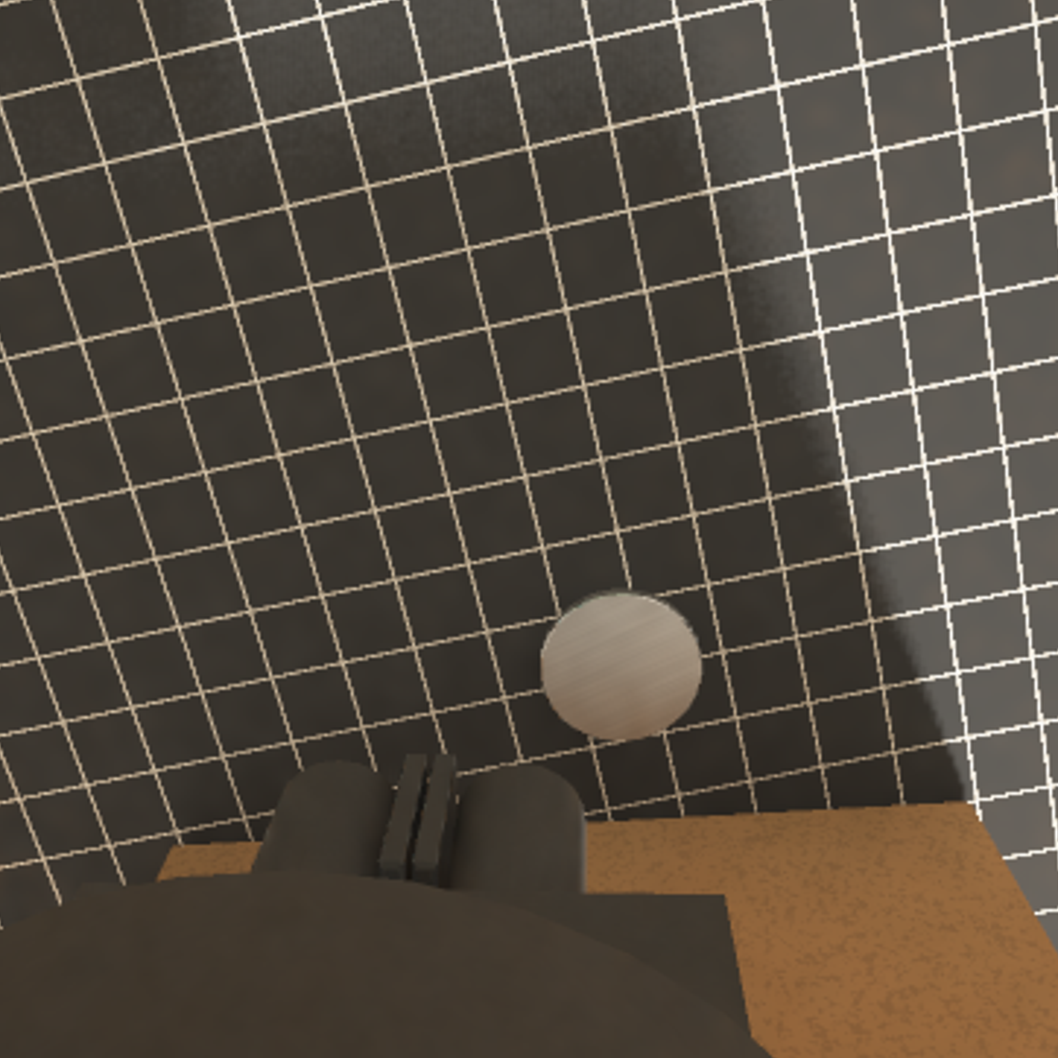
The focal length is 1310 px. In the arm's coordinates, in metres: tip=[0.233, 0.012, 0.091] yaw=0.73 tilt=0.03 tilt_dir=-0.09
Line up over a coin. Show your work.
Coin: pixel (621, 664)
Spot straight below the gripper: (457, 656)
Error right in the picture ≈ 0.021 m
Error up in the picture ≈ 0.000 m
Picture right, in the arm's axes = (cos(yaw), sin(yaw)) = (cos(0.73), sin(0.73)) = (0.745, 0.667)
Picture up, in the arm's axes = (-sin(yaw), cos(yaw)) = (-0.667, 0.745)
Move = error right * picture right + error up * picture up = 0.021 * (0.745, 0.667) + 0.000 * (-0.667, 0.745) = (0.016, 0.014) m
Target = tip + move = (0.233, 0.012) + (0.016, 0.014) = (0.249, 0.026) m
Distance to move = sqrt(0.016^2 + 0.014^2) = 0.021 m
Lined up before the move (within 0.02 m)? 0.021 >= 0.02, so no
